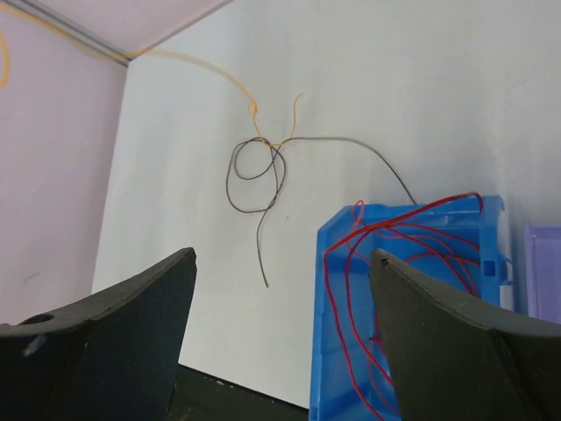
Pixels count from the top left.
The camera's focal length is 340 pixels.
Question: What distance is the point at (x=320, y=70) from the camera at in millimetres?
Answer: approx. 515 mm

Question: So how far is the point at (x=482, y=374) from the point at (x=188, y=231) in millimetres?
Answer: approx. 615 mm

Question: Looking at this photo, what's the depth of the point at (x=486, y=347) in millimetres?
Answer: approx. 62 mm

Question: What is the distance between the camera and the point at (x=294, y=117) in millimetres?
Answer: approx. 529 mm

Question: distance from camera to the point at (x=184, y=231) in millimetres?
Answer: approx. 646 mm

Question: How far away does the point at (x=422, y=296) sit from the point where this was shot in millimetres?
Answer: approx. 90 mm

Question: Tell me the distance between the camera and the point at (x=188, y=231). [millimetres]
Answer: approx. 639 mm

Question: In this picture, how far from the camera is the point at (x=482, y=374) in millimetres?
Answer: approx. 63 mm

